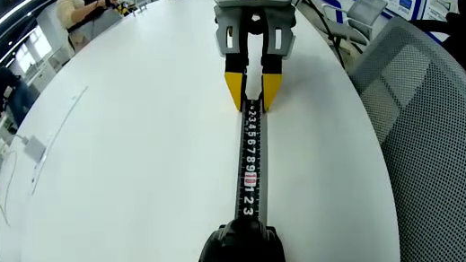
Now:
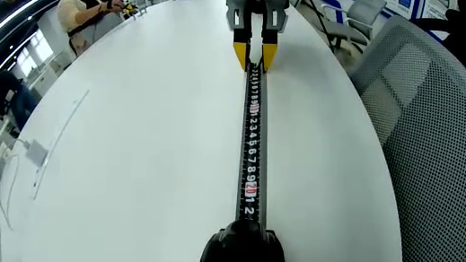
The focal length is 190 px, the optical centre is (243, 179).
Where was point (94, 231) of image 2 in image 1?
[92, 230]
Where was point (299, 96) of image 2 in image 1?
[298, 95]
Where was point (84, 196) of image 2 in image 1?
[82, 195]
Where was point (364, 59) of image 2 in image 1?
[363, 59]
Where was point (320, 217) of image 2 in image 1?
[319, 217]
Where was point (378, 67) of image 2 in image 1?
[377, 67]
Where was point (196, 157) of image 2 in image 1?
[194, 156]
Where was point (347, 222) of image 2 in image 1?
[345, 222]
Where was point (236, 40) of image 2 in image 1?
moved
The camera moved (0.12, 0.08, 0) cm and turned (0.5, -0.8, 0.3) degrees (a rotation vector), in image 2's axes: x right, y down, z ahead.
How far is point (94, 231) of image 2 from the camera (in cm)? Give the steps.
Match in image 1: (92, 230)
Lens distortion: too large to triangulate
Depth by eye: about 16.7 cm
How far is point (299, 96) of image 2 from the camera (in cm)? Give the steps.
Match in image 1: (298, 95)
Lens distortion: too large to triangulate
Depth by eye: about 23.5 cm
